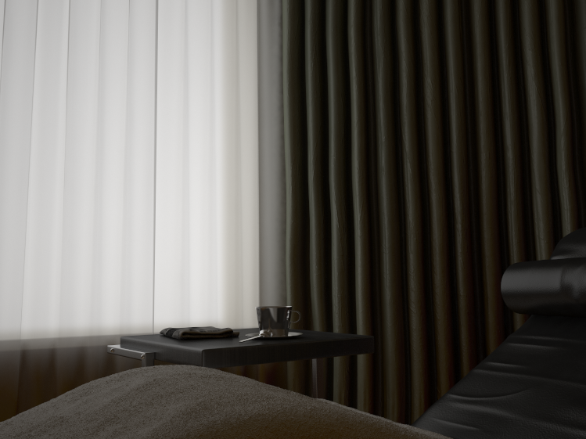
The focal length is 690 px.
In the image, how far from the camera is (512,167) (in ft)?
8.36

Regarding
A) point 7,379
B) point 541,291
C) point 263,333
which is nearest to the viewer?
point 541,291

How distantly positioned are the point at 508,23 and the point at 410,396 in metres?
1.46

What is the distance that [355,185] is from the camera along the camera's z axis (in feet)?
8.77

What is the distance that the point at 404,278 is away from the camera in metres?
2.66

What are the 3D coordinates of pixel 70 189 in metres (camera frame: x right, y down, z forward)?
(-0.80, -0.11, 2.52)

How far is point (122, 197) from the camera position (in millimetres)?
2610

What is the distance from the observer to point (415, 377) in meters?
2.55

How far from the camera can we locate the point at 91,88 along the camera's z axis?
8.55 feet

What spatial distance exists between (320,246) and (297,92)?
644mm

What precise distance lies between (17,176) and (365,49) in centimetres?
141

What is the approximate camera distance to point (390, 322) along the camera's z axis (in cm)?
258

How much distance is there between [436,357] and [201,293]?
3.04ft

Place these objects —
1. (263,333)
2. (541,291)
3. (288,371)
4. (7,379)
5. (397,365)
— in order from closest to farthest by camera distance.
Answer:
(541,291), (263,333), (7,379), (397,365), (288,371)

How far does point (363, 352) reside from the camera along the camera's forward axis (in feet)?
5.91

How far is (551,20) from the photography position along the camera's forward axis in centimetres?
251

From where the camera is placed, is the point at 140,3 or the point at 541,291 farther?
the point at 140,3

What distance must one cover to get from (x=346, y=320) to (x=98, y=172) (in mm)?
1078

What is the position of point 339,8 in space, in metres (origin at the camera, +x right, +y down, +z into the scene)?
(0.19, -0.86, 2.77)

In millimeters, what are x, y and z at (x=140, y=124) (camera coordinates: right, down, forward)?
(-587, -365, 2662)

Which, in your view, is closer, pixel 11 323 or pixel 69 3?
pixel 11 323

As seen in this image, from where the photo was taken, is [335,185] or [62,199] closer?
[62,199]

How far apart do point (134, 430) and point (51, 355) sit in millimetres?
1747
